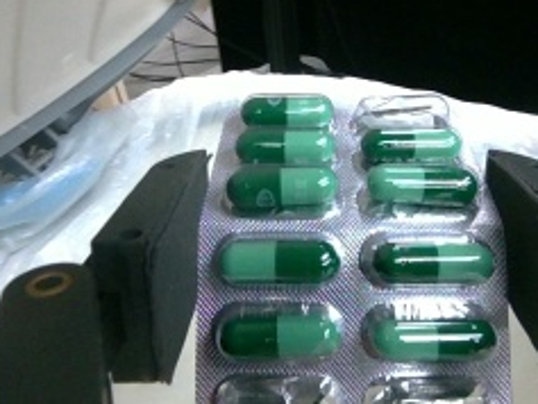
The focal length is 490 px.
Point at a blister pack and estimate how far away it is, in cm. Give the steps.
Location: (350, 305)
Endpoints: (200, 257), (502, 257)
Apparent size = 502 − 200 = 302 px
Physical size ≈ 5.3 cm
Depth = focal length × physical size / apparent size = 490 × 5.3 / 302 = 8.6 cm
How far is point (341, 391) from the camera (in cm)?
7.8
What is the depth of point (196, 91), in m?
0.214
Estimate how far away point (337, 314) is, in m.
0.082
